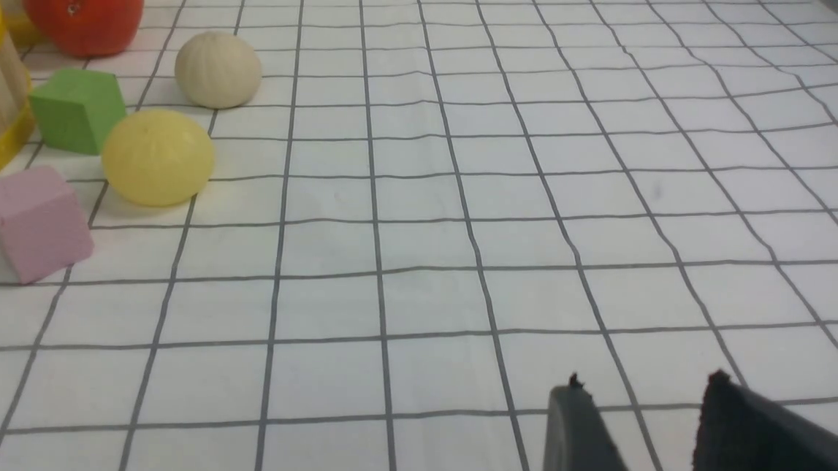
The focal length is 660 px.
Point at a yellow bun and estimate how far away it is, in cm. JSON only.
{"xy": [157, 155], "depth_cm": 32.5}
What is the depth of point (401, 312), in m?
0.292
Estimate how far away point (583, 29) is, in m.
0.508
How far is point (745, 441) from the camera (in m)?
0.092
